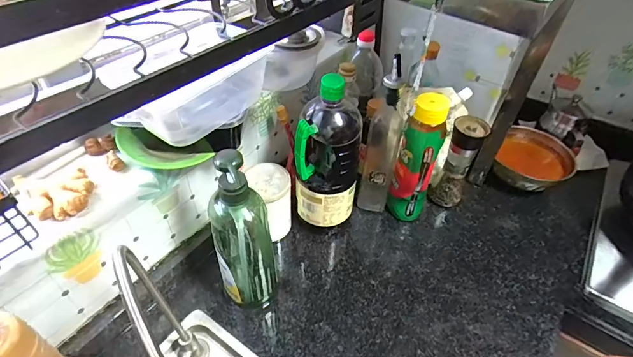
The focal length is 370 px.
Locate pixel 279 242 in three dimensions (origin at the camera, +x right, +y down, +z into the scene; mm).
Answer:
(-71, 122, 706)

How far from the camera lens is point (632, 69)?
2.696 ft

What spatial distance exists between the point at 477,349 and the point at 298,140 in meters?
0.407

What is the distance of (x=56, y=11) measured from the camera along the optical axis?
153 mm

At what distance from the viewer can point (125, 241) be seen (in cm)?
49.5

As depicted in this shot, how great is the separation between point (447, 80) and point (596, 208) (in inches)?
15.39

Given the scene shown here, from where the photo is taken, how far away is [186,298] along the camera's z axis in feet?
1.921

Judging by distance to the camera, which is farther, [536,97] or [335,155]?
[536,97]

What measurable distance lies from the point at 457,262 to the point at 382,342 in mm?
206

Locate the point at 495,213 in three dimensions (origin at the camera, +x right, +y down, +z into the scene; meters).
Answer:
(0.359, 0.071, 0.741)

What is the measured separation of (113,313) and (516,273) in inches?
25.43

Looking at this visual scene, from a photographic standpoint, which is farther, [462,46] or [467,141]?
[462,46]

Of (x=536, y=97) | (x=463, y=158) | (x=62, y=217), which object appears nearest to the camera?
(x=62, y=217)

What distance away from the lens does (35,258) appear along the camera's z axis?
1.295 feet

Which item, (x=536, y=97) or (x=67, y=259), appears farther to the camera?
(x=536, y=97)

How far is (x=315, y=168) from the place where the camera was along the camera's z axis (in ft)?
1.990

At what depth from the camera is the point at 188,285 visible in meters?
0.600

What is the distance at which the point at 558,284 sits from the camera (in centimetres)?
62.6

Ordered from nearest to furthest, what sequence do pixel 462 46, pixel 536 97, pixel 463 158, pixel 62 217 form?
pixel 62 217 → pixel 463 158 → pixel 462 46 → pixel 536 97

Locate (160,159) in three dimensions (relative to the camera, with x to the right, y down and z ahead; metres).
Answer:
(-0.205, -0.025, 0.484)

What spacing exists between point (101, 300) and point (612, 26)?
108.6cm

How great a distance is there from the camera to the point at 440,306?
1.939ft

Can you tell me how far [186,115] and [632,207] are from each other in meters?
0.735
